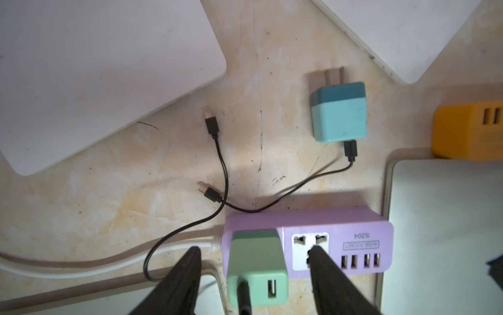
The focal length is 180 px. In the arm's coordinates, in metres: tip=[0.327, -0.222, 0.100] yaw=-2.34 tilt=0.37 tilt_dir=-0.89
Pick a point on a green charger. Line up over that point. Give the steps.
Green charger: at (256, 267)
Going straight down, the gripper lands at: (249, 197)
Offset right in the image ≈ 0.003 m
Offset up in the image ≈ -0.018 m
Image right, in the arm's axes = (cos(yaw), sin(yaw)) = (cos(-2.34), sin(-2.34)) = (-0.696, -0.718)
Image up, in the arm's axes = (-sin(yaw), cos(yaw)) = (0.718, -0.696)
Move = offset right × image right + offset up × image up = 0.003 × (-0.696, -0.718) + (-0.018) × (0.718, -0.696) = (-0.015, 0.010) m
New position = tip + move = (0.327, -0.222) + (-0.015, 0.010) = (0.312, -0.212) m
Distance to move = √((-0.015)² + 0.010²) = 0.018 m
Already lined up (within 0.02 m)? 0.018 < 0.02, so yes
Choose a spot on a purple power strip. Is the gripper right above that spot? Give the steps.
Purple power strip: at (354, 231)
Going straight down, the gripper lands at: (249, 197)
Offset right in the image ≈ 0.093 m
Offset up in the image ≈ -0.021 m
Image right, in the arm's axes = (cos(yaw), sin(yaw)) = (cos(-2.34), sin(-2.34)) = (-0.696, -0.718)
Image up, in the arm's axes = (-sin(yaw), cos(yaw)) = (0.718, -0.696)
Move = offset right × image right + offset up × image up = 0.093 × (-0.696, -0.718) + (-0.021) × (0.718, -0.696) = (-0.080, -0.052) m
New position = tip + move = (0.327, -0.222) + (-0.080, -0.052) = (0.247, -0.274) m
Distance to move = √((-0.080)² + (-0.052)²) = 0.095 m
Lined up (within 0.02 m)? 0.095 ≥ 0.02, so no
